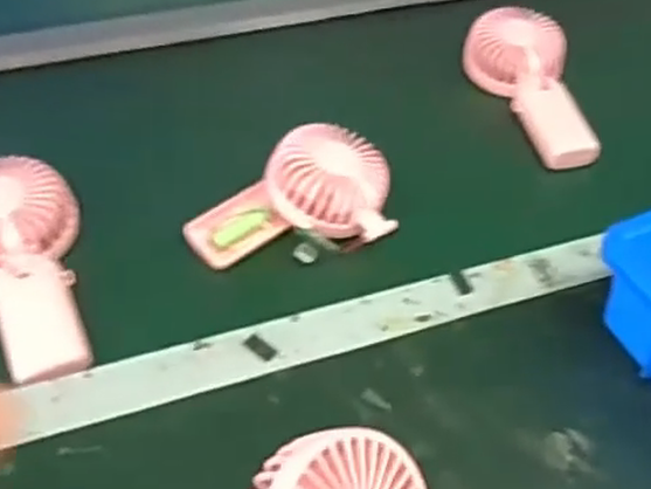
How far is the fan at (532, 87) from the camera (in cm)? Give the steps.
Edges: (499, 7), (552, 170)
Real size ≈ 15.3 cm
Size in pixels = √((552 - 499)² + (170 - 7)²) = 171 px
Focal length ≈ 820 px
Depth = focal length × real size / size in pixels = 820 × 15.3 / 171 = 73.4 cm
